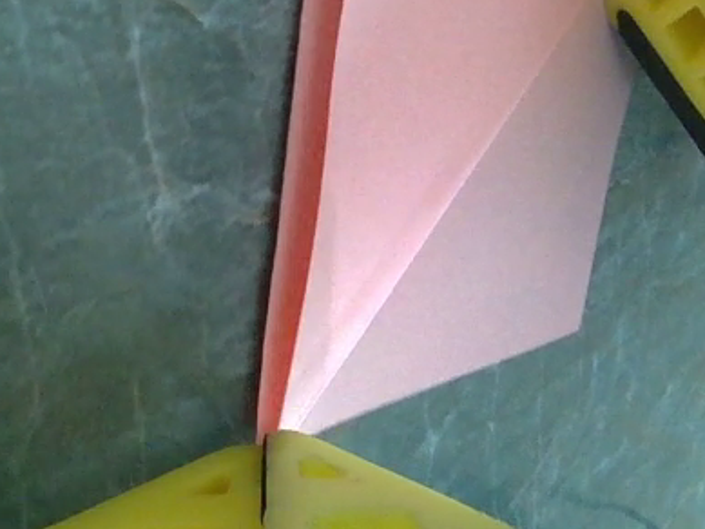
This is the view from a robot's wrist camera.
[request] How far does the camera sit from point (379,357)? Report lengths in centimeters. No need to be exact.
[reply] 11 centimeters.
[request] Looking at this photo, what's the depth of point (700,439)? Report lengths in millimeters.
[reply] 297 millimeters.
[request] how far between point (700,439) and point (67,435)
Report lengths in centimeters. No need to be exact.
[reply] 28 centimeters.
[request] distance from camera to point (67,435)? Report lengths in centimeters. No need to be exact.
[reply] 7 centimeters.
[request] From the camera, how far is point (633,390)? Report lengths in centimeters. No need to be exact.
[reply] 22 centimeters.
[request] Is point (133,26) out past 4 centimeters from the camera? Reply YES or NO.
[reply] YES.
